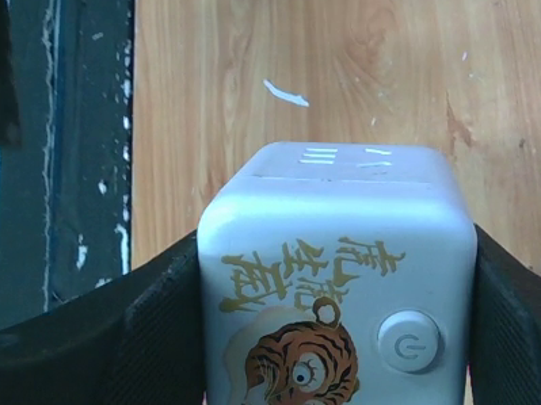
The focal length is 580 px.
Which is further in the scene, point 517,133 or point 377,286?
point 517,133

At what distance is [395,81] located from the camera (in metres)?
0.282

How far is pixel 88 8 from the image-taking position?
414 mm

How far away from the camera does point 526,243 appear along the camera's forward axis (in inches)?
9.40

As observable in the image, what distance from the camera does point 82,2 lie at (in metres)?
0.419

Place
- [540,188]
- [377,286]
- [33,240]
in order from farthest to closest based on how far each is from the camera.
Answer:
1. [33,240]
2. [540,188]
3. [377,286]

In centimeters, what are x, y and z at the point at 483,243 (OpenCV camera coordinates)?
(4.6, 0.9, 12.2)

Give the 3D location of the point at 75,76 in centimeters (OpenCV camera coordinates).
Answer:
(-12.9, -8.5, 41.1)

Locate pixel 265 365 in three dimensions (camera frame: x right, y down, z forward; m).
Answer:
(-0.001, 0.033, 0.124)

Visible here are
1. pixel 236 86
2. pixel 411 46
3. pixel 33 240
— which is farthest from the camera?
pixel 33 240

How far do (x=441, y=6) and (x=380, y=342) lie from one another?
0.210 meters

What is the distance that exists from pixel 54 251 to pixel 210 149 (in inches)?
5.16

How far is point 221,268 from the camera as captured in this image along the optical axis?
0.121m

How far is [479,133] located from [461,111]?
0.54 inches

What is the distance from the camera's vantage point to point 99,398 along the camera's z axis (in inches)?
3.43

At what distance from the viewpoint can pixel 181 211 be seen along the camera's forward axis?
347mm

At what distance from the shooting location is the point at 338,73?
0.985 feet

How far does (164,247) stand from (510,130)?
0.667ft

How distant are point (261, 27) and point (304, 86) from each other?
0.049m

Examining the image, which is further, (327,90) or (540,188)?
(327,90)

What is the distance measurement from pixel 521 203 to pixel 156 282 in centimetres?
18.6

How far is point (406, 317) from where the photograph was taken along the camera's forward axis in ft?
0.370

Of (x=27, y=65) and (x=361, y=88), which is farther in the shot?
(x=27, y=65)
